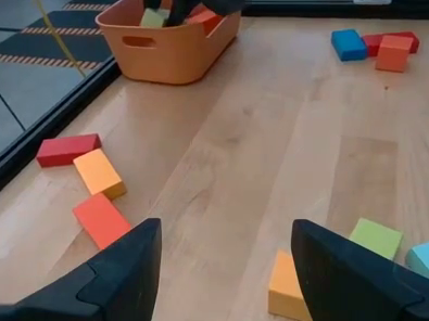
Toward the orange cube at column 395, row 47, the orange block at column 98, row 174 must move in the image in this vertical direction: up.
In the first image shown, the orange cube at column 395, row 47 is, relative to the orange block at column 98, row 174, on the right.
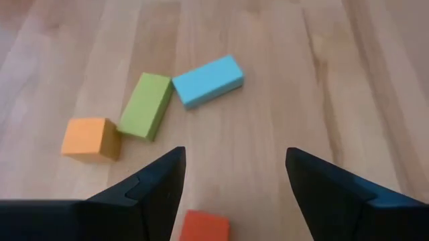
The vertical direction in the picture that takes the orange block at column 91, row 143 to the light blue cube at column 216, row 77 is up.
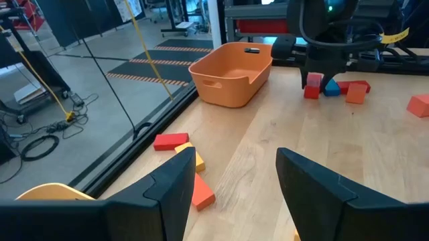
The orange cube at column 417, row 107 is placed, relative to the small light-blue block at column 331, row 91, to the right in this shot.
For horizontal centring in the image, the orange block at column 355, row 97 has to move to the left.
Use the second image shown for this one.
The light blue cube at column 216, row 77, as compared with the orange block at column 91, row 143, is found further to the right in the image.
